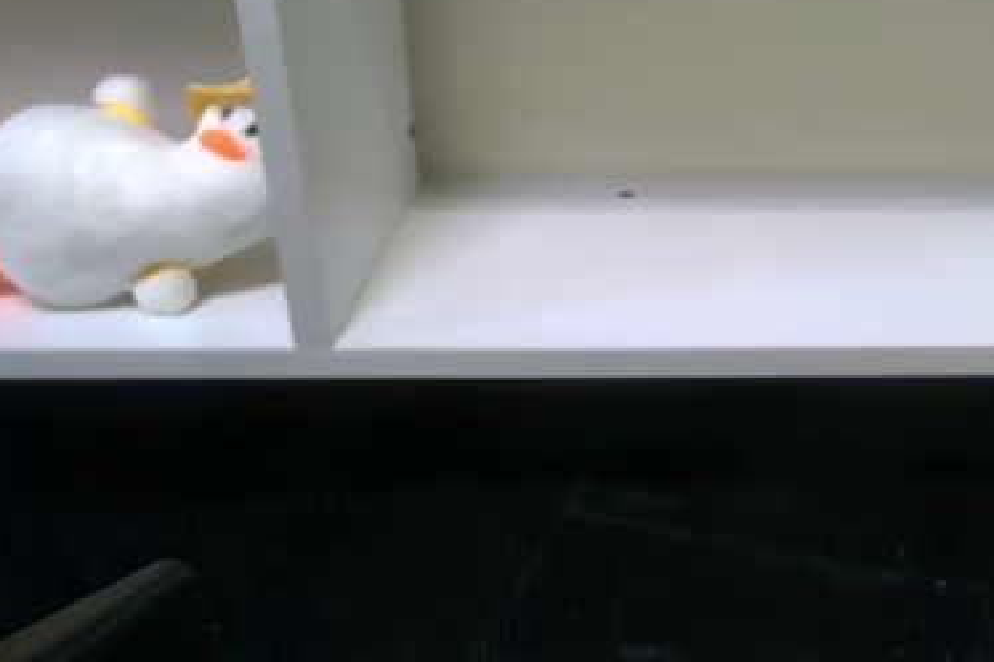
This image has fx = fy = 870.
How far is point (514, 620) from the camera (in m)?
0.316
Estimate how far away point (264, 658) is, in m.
0.300
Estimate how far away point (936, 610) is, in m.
0.322
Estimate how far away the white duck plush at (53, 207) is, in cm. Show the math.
True span: about 7.4 cm
Endpoints: (53, 107), (53, 304)
Span in the image = 304 - 107 = 197 px
Distance from the camera = focal length * true span / span in the image = 870 * 7.4 / 197 = 32.7 cm
